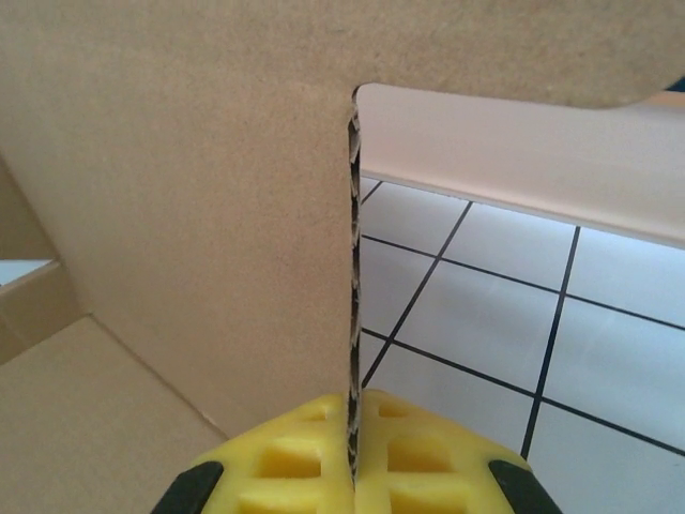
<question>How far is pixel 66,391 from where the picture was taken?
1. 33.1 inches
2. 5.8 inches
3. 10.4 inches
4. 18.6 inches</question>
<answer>3</answer>
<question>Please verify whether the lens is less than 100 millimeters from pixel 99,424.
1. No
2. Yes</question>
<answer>1</answer>
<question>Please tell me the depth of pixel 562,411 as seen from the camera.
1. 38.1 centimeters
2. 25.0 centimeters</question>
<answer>2</answer>
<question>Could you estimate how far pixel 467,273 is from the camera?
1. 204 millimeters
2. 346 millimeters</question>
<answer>2</answer>
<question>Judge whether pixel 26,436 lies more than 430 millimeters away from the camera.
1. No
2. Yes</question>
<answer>1</answer>
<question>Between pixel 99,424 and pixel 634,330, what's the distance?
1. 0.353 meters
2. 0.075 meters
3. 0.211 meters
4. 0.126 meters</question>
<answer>1</answer>
